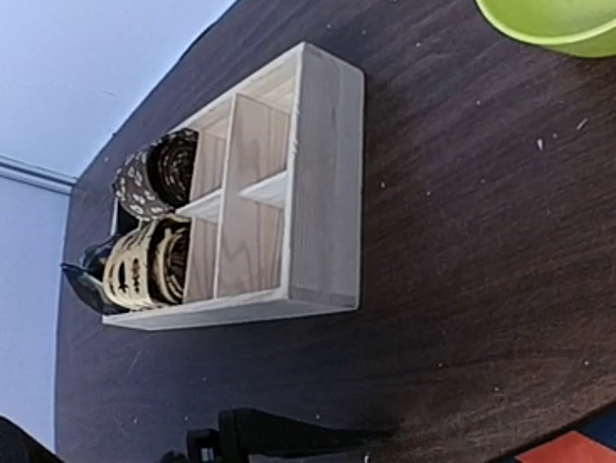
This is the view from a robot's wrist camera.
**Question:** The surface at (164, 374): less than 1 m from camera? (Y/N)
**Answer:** Y

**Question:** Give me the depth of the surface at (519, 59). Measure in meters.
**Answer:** Close to 0.274 m.

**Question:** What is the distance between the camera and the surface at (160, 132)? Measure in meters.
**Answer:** Somewhere near 0.660 m.

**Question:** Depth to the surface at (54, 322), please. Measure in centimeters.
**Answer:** Approximately 92.6 cm.

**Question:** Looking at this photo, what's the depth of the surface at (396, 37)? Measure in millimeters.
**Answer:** Its depth is about 357 mm.

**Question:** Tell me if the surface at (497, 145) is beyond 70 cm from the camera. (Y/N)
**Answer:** N

